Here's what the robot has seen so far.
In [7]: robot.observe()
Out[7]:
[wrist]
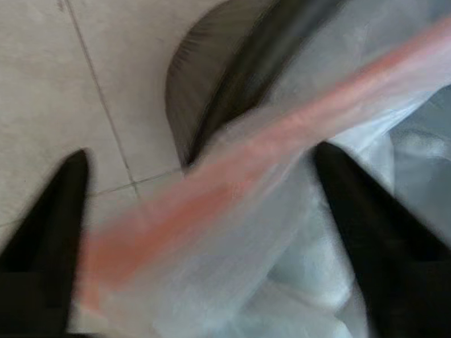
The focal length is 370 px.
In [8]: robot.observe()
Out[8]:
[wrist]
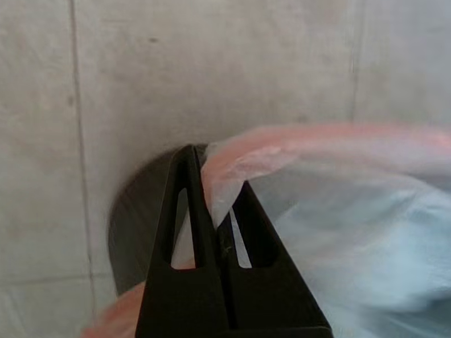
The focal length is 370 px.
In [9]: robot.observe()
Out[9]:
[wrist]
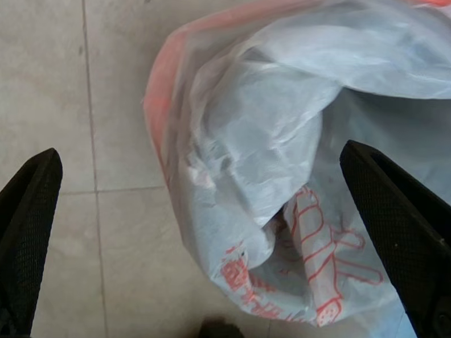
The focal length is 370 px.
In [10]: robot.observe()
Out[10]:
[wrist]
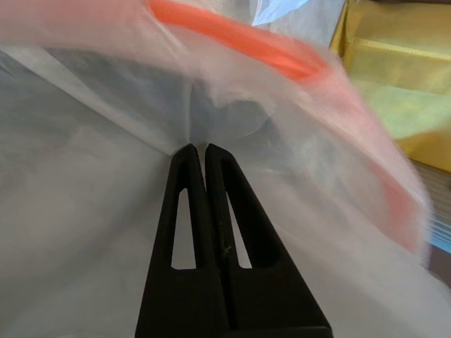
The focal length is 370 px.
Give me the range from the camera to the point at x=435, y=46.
Approximately 0.518 meters
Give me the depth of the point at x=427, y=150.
Approximately 0.643 meters
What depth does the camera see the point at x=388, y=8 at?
Approximately 0.550 meters
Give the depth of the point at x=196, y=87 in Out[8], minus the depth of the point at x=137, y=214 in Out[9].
-0.154 meters
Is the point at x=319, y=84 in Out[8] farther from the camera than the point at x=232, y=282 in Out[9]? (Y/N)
Y
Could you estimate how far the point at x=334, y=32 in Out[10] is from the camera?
Approximately 0.598 meters
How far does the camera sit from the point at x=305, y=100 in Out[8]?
Approximately 0.429 meters
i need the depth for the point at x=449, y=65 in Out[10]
Approximately 0.522 meters
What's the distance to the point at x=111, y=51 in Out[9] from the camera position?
Approximately 0.454 meters
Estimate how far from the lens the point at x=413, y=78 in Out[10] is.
Approximately 0.546 meters
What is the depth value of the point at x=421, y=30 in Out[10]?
Approximately 0.520 meters
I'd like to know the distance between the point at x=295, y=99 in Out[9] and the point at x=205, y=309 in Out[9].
Approximately 0.533 meters
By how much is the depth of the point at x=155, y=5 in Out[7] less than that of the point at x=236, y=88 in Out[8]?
0.055 meters
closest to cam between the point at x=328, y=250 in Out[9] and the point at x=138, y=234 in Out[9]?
The point at x=328, y=250 in Out[9]
